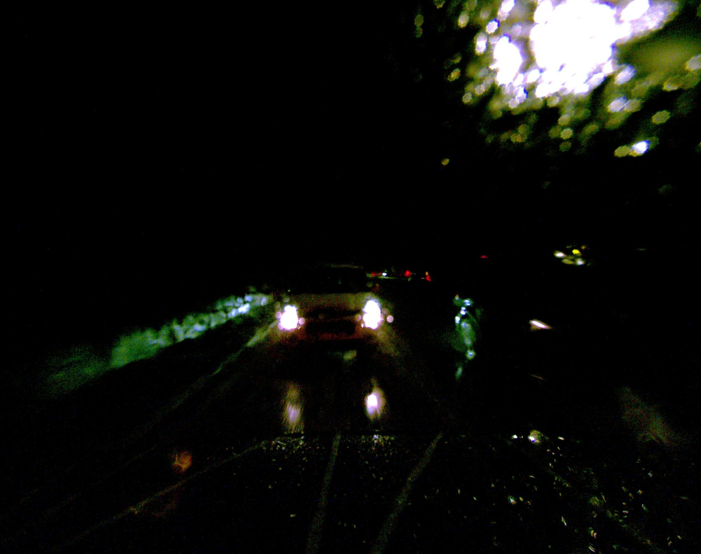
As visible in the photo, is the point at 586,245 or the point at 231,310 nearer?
the point at 231,310

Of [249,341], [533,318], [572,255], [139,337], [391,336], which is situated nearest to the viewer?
[533,318]

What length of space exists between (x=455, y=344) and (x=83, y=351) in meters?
5.53

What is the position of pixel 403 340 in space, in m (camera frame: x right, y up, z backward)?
(1.26, -1.53, -7.29)

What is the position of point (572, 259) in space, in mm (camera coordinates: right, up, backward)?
(51747, 3986, -72478)

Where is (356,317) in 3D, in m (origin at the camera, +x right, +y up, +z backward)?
(0.10, -0.68, -5.11)

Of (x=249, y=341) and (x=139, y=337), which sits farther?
(x=249, y=341)

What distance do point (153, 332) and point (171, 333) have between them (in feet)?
1.32

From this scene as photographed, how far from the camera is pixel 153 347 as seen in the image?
15.7ft

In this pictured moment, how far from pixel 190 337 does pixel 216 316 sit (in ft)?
5.05

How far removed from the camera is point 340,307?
5360 mm

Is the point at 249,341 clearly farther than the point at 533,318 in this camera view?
Yes

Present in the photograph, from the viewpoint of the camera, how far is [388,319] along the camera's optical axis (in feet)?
34.6

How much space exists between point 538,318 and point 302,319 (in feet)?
10.9

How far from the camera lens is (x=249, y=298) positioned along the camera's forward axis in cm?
1022

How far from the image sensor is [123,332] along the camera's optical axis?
4150 millimetres

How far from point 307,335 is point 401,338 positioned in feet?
10.5

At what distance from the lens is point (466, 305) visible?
5101mm

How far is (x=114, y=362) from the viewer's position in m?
3.89

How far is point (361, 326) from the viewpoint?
5612mm

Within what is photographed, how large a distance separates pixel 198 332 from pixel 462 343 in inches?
209

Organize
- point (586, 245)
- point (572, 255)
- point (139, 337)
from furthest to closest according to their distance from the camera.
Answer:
point (572, 255) > point (586, 245) > point (139, 337)

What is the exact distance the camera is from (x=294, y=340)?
497 centimetres
